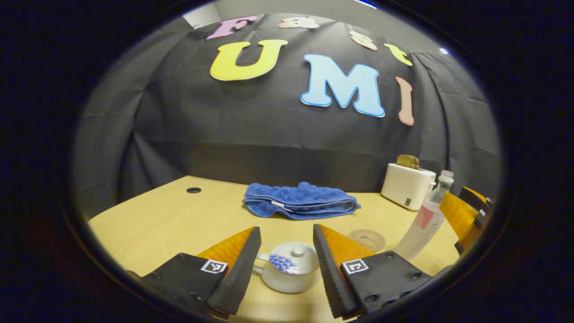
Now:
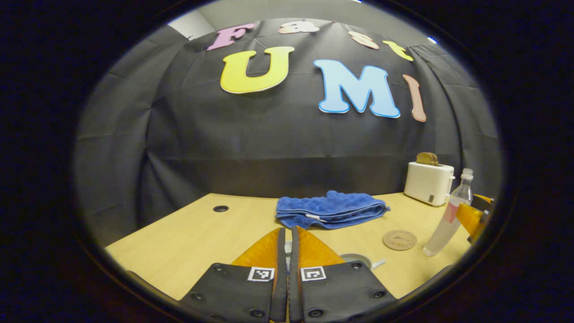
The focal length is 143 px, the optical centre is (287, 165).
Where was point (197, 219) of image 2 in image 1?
[170, 199]
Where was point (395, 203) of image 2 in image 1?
[369, 203]
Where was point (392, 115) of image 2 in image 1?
[376, 113]
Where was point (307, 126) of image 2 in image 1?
[286, 116]
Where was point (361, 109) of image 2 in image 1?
[344, 105]
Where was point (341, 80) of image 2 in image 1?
[328, 75]
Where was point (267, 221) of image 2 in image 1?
[235, 205]
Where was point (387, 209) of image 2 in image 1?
[358, 206]
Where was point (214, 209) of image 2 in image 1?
[187, 190]
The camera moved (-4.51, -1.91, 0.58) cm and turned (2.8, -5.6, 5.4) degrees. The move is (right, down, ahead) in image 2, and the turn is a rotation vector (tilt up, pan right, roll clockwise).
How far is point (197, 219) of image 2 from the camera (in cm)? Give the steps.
Same point in image 1: (170, 199)
Lens distortion: too large to triangulate
Estimated depth ~ 35.3 cm
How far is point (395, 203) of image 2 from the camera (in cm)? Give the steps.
Same point in image 1: (369, 203)
Lens distortion: too large to triangulate
Estimated depth ~ 42.1 cm
